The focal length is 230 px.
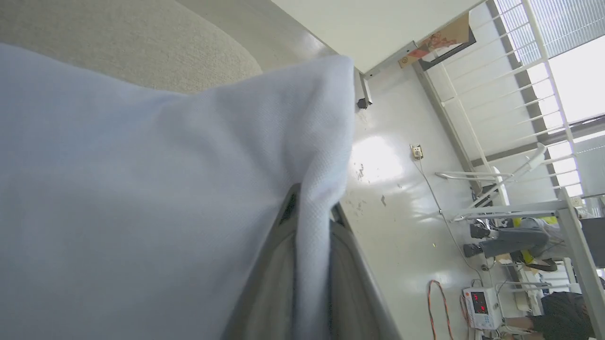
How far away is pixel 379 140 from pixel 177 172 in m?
1.381

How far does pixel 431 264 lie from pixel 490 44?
2224 mm

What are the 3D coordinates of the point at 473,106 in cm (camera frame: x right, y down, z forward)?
(182.4, -67.0, 245.5)

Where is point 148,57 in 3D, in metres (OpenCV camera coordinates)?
(-0.138, -0.100, 0.204)

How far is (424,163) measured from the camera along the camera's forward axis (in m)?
1.765

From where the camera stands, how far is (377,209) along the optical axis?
1.135 m

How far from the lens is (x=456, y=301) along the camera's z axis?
1.411 metres

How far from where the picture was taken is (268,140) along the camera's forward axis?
0.121 meters

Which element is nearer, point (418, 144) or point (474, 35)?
point (418, 144)

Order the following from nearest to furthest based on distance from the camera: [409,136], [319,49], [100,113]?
[100,113]
[319,49]
[409,136]

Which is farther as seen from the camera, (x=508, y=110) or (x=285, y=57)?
(x=508, y=110)

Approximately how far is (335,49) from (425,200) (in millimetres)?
1120

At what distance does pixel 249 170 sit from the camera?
122mm

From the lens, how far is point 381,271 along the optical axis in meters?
1.006

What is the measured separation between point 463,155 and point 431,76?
98.8 centimetres

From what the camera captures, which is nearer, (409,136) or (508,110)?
(409,136)

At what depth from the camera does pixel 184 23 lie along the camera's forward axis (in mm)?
251

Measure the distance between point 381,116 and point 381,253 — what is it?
861 millimetres

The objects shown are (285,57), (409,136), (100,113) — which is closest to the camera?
(100,113)

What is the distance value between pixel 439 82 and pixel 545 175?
58.60 inches

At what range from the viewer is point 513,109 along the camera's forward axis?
7.527 feet

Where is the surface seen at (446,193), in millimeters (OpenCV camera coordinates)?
(1167, 200, 1880)

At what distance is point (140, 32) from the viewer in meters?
0.207
